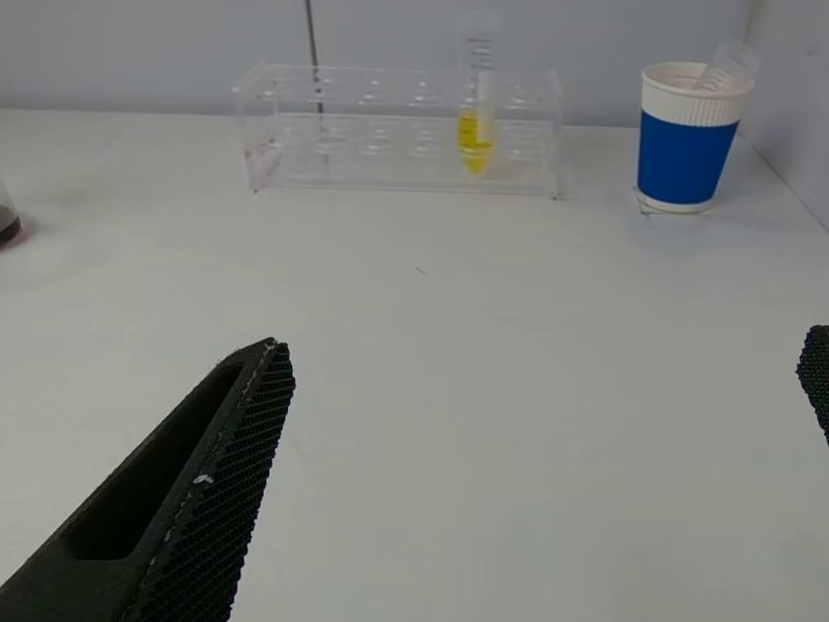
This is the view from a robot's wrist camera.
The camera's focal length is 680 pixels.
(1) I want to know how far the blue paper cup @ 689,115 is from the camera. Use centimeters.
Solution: about 45.3 cm
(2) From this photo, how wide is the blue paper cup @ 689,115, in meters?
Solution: about 0.063 m
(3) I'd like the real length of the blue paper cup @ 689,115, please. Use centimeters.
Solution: about 11.0 cm
